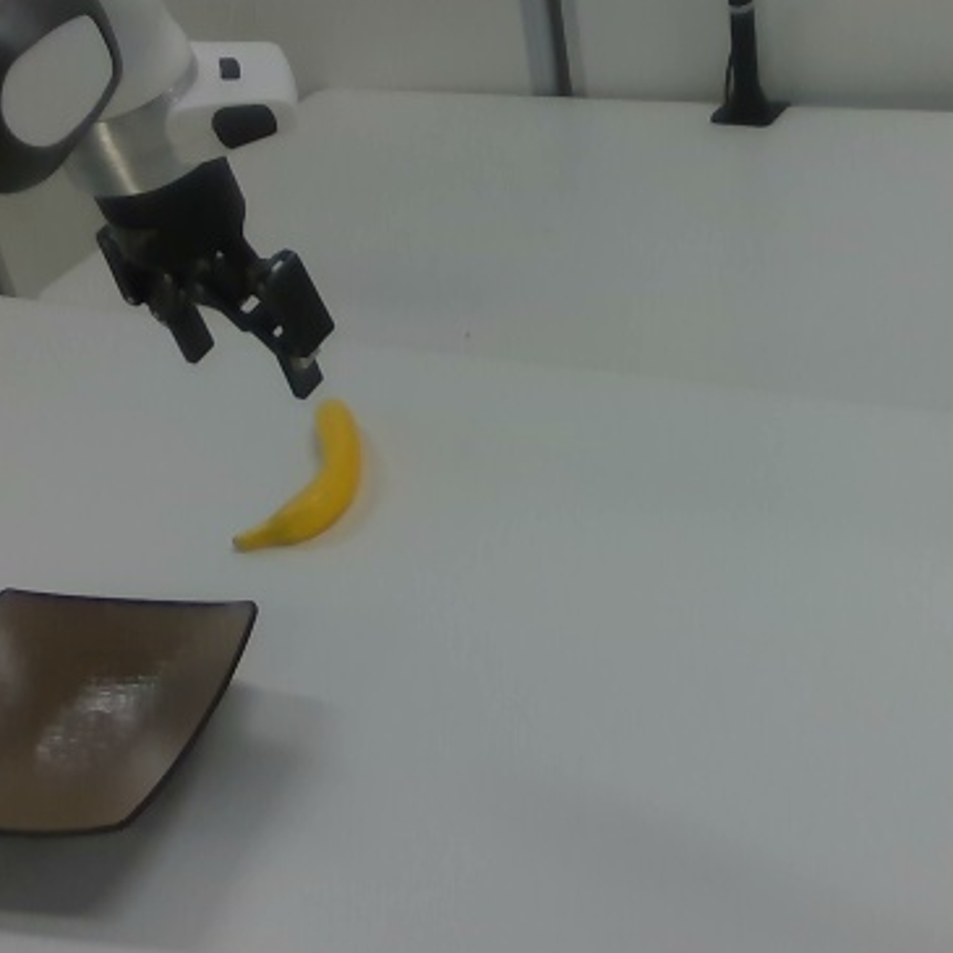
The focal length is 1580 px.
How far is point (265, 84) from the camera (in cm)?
83.4
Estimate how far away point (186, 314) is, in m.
0.99
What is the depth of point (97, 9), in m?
0.75
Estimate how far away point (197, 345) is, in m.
1.00
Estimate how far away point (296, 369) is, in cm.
94.1
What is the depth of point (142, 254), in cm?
87.7
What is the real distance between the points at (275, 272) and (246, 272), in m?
0.02
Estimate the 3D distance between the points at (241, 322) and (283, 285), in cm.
4.4
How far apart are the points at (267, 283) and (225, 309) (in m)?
0.05
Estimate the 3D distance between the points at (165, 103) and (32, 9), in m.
0.10
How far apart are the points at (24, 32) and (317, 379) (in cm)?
29.9
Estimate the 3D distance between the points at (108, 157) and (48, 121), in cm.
9.1
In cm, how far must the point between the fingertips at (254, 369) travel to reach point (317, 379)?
5.6
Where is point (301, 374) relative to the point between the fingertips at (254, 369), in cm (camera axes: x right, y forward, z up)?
3.6, -4.4, -0.5
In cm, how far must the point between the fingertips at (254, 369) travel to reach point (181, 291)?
7.3
